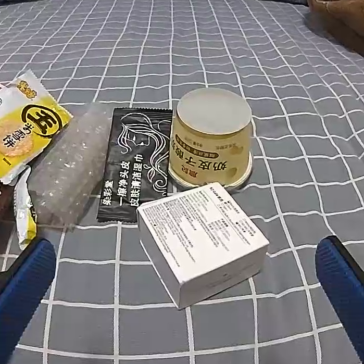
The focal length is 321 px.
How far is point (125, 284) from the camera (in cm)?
21.5
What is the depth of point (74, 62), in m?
0.489
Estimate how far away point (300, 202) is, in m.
0.288
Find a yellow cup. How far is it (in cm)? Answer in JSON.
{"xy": [213, 139], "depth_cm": 25.5}
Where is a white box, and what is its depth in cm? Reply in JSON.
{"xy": [202, 246], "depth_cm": 20.2}
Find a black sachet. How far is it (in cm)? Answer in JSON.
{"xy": [135, 162], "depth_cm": 29.3}
